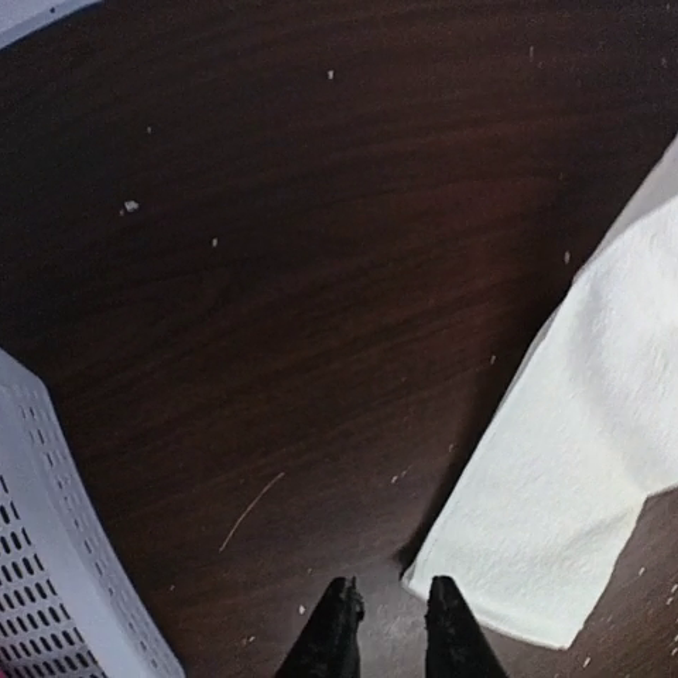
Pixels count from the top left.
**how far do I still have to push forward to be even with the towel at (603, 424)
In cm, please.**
~15.4 centimetres

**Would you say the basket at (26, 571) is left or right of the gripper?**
Left

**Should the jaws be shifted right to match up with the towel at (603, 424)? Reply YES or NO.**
YES

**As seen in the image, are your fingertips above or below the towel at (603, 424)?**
Below

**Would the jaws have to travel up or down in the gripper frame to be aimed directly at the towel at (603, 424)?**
Down

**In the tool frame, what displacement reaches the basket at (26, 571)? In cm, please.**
Left by 20.7 centimetres, then down by 10.7 centimetres, then forward by 6.3 centimetres

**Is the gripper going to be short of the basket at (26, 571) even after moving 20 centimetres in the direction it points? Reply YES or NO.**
NO

